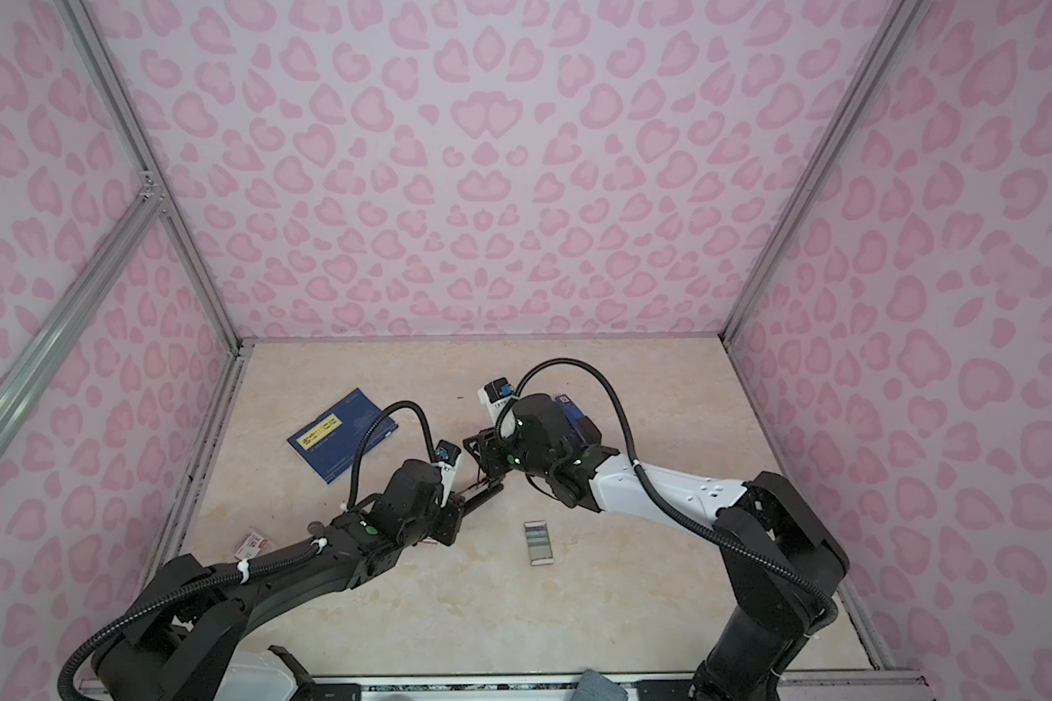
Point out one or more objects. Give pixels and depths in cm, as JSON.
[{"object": "silver staple tray", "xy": [537, 538], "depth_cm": 91.5}]
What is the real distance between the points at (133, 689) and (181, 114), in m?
0.85
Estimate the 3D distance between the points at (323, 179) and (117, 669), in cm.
81.1
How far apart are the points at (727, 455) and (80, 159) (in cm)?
123.3
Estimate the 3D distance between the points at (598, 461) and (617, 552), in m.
0.32
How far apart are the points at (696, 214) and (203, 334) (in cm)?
106.3
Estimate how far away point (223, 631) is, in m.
0.42
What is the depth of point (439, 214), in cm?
102.5
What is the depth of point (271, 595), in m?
0.49
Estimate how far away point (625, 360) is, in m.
1.21
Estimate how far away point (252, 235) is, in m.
1.05
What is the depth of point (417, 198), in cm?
99.8
